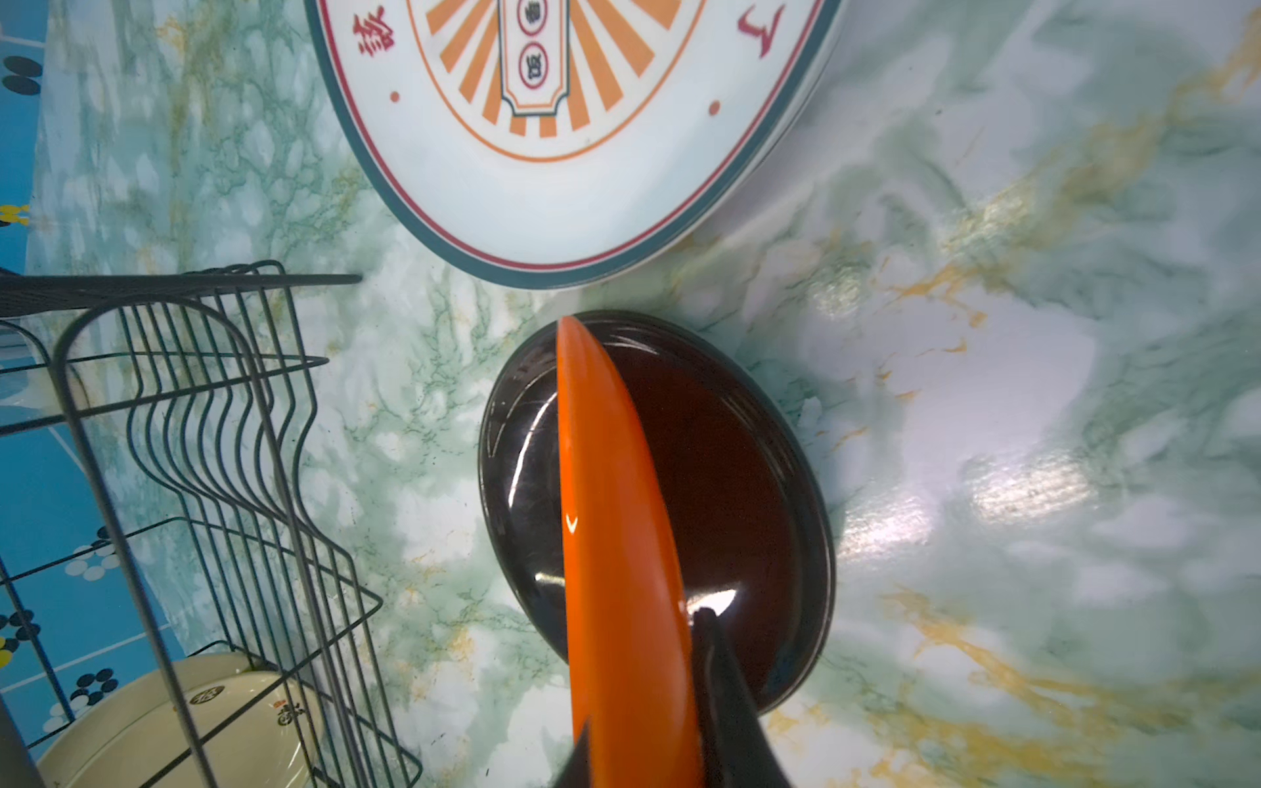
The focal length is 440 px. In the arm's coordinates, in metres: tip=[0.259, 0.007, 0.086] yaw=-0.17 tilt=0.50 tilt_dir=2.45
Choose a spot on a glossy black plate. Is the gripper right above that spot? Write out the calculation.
Glossy black plate: at (742, 496)
Spot straight below the gripper: (729, 519)
Offset right in the image ≈ 0.004 m
Offset up in the image ≈ 0.008 m
Image right, in the arm's axes = (cos(yaw), sin(yaw)) = (cos(-0.17), sin(-0.17)) = (0.986, -0.169)
Image up, in the arm's axes = (-sin(yaw), cos(yaw)) = (0.169, 0.986)
Move = offset right × image right + offset up × image up = 0.004 × (0.986, -0.169) + 0.008 × (0.169, 0.986) = (0.005, 0.007) m
New position = tip + move = (0.259, 0.007) + (0.005, 0.007) = (0.264, 0.014) m
Length of the move = √(0.005² + 0.007²) = 0.009 m
Lined up (within 0.02 m)? 0.009 < 0.02, so yes
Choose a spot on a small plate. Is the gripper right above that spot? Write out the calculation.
Small plate: at (553, 129)
Spot straight below the gripper: (729, 519)
Offset right in the image ≈ -0.058 m
Offset up in the image ≈ 0.111 m
Image right, in the arm's axes = (cos(yaw), sin(yaw)) = (cos(-0.17), sin(-0.17)) = (0.986, -0.169)
Image up, in the arm's axes = (-sin(yaw), cos(yaw)) = (0.169, 0.986)
Move = offset right × image right + offset up × image up = -0.058 × (0.986, -0.169) + 0.111 × (0.169, 0.986) = (-0.038, 0.119) m
New position = tip + move = (0.259, 0.007) + (-0.038, 0.119) = (0.221, 0.126) m
Length of the move = √((-0.038)² + 0.119²) = 0.125 m
Lined up (within 0.02 m)? 0.125 ≥ 0.02, so no
